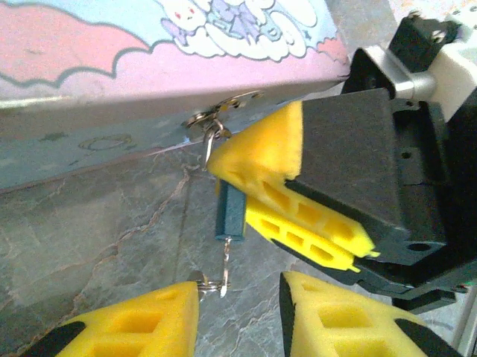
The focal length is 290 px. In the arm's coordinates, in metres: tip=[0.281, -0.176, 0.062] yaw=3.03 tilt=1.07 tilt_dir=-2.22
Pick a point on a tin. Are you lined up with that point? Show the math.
Tin: pixel (112, 67)
Going straight down, the gripper lands at: (158, 291)
Offset right in the picture: about -0.054 m
Offset up in the picture: about 0.043 m
Picture right, in the arm's axes = (cos(yaw), sin(yaw)) = (cos(3.03), sin(3.03)) = (-0.994, 0.111)
Picture up, in the arm's axes = (-sin(yaw), cos(yaw)) = (-0.111, -0.994)
Move = offset right * picture right + offset up * picture up = -0.054 * (-0.994, 0.111) + 0.043 * (-0.111, -0.994) = (0.049, -0.049) m
Target = tip + move = (0.281, -0.176) + (0.049, -0.049) = (0.330, -0.225) m
Length of the move = sqrt(0.049^2 + (-0.049)^2) = 0.069 m
Lined up (within 0.02 m)? 0.069 >= 0.02, so no
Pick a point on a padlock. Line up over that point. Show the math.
Padlock: pixel (229, 214)
Going straight down, the gripper lands at: (158, 291)
Offset right in the picture: about -0.001 m
Offset up in the picture: about 0.024 m
Picture right, in the arm's axes = (cos(yaw), sin(yaw)) = (cos(3.03), sin(3.03)) = (-0.994, 0.111)
Picture up, in the arm's axes = (-sin(yaw), cos(yaw)) = (-0.111, -0.994)
Move = offset right * picture right + offset up * picture up = -0.001 * (-0.994, 0.111) + 0.024 * (-0.111, -0.994) = (-0.002, -0.024) m
Target = tip + move = (0.281, -0.176) + (-0.002, -0.024) = (0.279, -0.200) m
Length of the move = sqrt((-0.002)^2 + (-0.024)^2) = 0.024 m
Lined up before moving (within 0.02 m)? 0.024 >= 0.02, so no
